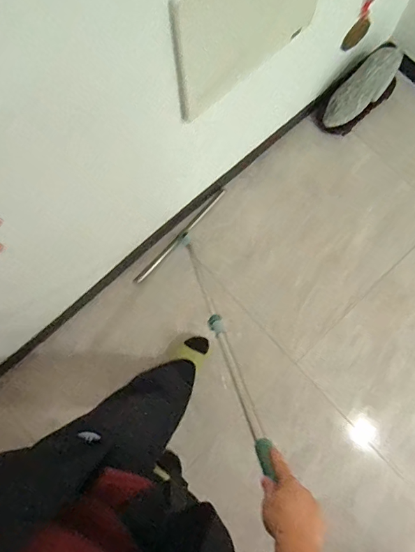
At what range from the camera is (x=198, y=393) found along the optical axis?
4.338ft

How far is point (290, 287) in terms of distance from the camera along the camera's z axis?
1407 mm

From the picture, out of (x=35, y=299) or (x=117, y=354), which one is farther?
(x=117, y=354)

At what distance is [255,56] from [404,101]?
887 millimetres

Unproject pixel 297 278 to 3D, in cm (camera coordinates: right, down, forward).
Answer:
(31.5, 0.8, 140.7)

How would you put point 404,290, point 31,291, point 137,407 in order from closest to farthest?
point 137,407 < point 31,291 < point 404,290

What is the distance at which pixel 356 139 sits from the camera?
153.7 centimetres

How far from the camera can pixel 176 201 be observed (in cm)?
137.3

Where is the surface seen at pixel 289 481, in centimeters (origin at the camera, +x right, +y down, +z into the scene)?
(10.8, 27.2, 52.5)

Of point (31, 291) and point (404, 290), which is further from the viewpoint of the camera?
point (404, 290)

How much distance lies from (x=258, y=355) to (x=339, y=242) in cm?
49.2

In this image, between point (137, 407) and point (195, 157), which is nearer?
point (137, 407)

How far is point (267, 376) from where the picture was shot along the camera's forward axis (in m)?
1.36

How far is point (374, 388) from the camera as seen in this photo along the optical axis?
1324 millimetres

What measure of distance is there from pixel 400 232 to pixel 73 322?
118.7 centimetres

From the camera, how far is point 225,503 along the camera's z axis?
116.7 cm

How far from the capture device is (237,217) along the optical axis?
146.8 centimetres

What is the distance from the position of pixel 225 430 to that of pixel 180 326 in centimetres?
37.4

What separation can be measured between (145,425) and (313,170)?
3.533 ft

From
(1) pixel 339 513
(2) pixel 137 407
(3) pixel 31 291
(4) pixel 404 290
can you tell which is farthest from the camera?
(4) pixel 404 290

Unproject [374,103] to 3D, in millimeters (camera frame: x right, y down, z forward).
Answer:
(644, -662, 1551)

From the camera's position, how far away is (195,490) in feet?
3.99

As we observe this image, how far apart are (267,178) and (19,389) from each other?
1120mm
